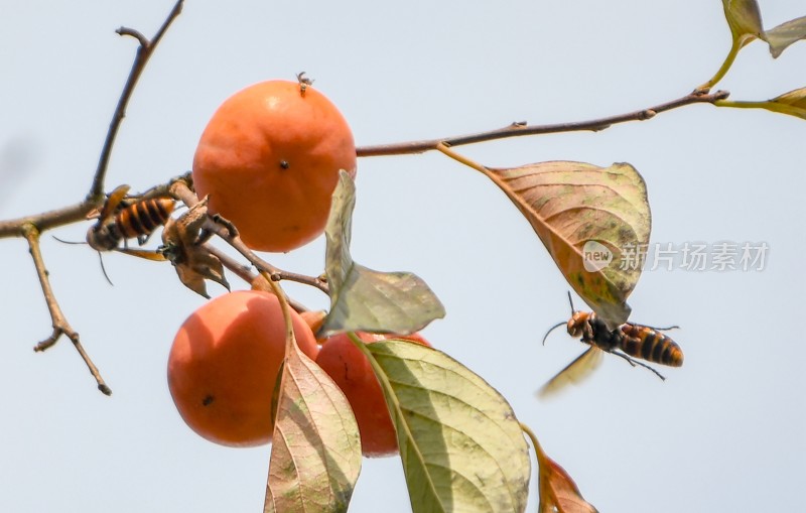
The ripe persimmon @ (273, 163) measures 50 millimetres across.
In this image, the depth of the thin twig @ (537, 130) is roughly 461 millimetres.
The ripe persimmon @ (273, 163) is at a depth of 456 millimetres.
